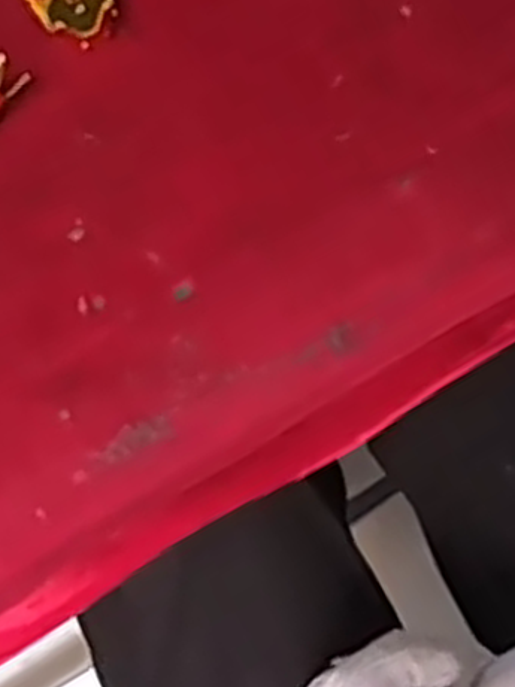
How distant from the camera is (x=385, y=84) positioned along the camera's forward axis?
0.371 meters

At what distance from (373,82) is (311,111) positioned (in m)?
0.025

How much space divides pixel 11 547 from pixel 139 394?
5.9 cm

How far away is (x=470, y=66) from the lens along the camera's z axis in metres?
0.371

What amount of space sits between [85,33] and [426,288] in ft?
0.486

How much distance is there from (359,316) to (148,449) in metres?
0.079

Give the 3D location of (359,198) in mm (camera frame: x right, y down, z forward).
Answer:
(34, -49, 360)

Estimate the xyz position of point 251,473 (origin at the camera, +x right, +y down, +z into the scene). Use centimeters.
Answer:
(-0.1, 4.8, 41.2)

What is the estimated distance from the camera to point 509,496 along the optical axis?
42.4cm

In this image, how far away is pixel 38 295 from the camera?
1.189ft

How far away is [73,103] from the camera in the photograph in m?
0.377

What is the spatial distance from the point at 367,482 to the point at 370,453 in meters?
0.014

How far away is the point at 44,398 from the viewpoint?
35.4 cm

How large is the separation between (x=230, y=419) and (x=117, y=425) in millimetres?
36

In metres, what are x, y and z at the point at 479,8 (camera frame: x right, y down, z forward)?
(0.081, -0.122, 0.378)

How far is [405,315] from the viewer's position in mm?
352

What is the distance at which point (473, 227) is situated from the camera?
1.159 feet

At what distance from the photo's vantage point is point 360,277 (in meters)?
0.353
